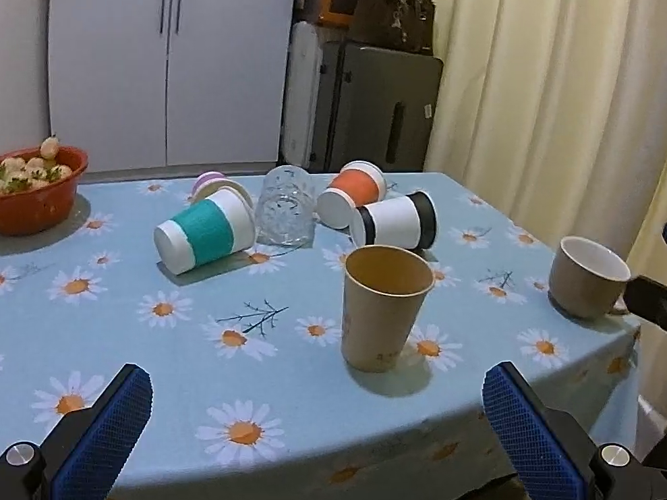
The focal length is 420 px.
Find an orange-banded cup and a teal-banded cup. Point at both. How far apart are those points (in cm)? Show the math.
Orange-banded cup: pixel (353, 194), depth ≈ 53.2 cm
Teal-banded cup: pixel (205, 240), depth ≈ 40.7 cm
Offset across the image ≈ 16.9 cm
Depth offset = 53.2 - 40.7 = 12.5 cm
Total distance = √(offset across the image² + depth offset²) = √(16.9² + 12.5²) = 21.0 cm
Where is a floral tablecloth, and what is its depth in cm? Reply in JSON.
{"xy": [157, 353], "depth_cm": 31.9}
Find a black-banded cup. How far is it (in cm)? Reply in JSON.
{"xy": [396, 220], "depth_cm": 48.0}
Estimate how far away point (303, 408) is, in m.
0.294
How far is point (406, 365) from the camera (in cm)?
34.5
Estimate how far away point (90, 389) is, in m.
0.273
